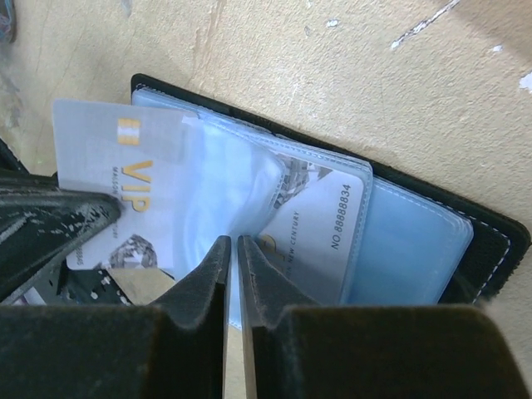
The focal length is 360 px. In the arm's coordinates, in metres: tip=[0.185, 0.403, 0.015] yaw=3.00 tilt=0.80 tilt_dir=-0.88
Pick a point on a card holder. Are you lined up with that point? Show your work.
Card holder: at (491, 241)
Where the gripper would land if lowered straight down: (249, 233)
Error right in the picture ≈ 0.084 m
Error up in the picture ≈ 0.026 m, ignoring height (the point only appears below the landing spot because of the viewpoint)
Picture right, in the arm's axes = (cos(yaw), sin(yaw)) = (cos(3.00), sin(3.00)) = (-0.990, 0.141)
Picture up, in the arm's axes = (-sin(yaw), cos(yaw)) = (-0.141, -0.990)
Move = error right · picture right + error up · picture up = 0.084 · (-0.990, 0.141) + 0.026 · (-0.141, -0.990) = (-0.087, -0.014) m
Target = tip + move = (0.185, 0.403) + (-0.087, -0.014) = (0.098, 0.389) m
Distance to move = √((-0.087)² + (-0.014)²) = 0.088 m
Lined up (within 0.02 m)? 0.088 ≥ 0.02, so no
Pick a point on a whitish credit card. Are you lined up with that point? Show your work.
Whitish credit card: at (121, 179)
Where the gripper would land if lowered straight down: (249, 233)
Error right in the picture ≈ -0.048 m
Error up in the picture ≈ 0.023 m
Picture right, in the arm's axes = (cos(yaw), sin(yaw)) = (cos(3.00), sin(3.00)) = (-0.990, 0.141)
Picture up, in the arm's axes = (-sin(yaw), cos(yaw)) = (-0.141, -0.990)
Move = error right · picture right + error up · picture up = -0.048 · (-0.990, 0.141) + 0.023 · (-0.141, -0.990) = (0.044, -0.030) m
Target = tip + move = (0.185, 0.403) + (0.044, -0.030) = (0.229, 0.373) m
Distance to move = √(0.044² + (-0.030)²) = 0.053 m
Lined up (within 0.02 m)? 0.053 ≥ 0.02, so no
